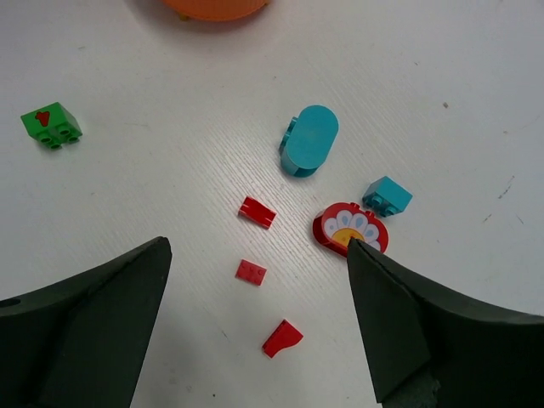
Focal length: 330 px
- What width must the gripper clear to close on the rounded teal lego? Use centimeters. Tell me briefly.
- The true width of the rounded teal lego is 4.3 cm.
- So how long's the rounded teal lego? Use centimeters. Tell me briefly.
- End to end, the rounded teal lego spans about 6.9 cm.
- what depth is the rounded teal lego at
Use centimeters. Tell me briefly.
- The z-distance from the camera to the rounded teal lego is 29.8 cm.
